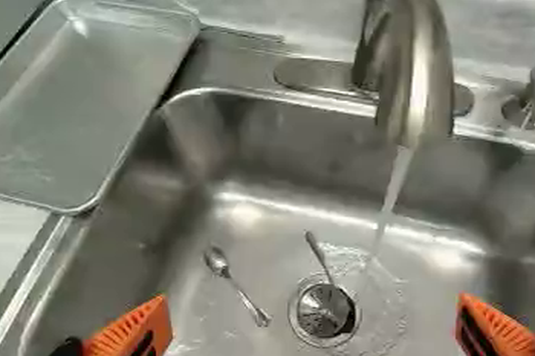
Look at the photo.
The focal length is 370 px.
Which side of the drain, right or left in the image, would need padding to protect it from a sideways knock against the faucet? Right.
Which image direction, right or left, takes a centred tool toward the faucet? Right.
After spinning the image a full circle, would the shallow metal tray at 43,135 lie right or left of centre? Left.
Suppose the drain and the faucet traded spots. Would the drain then be nearer the camera than the faucet? Yes.
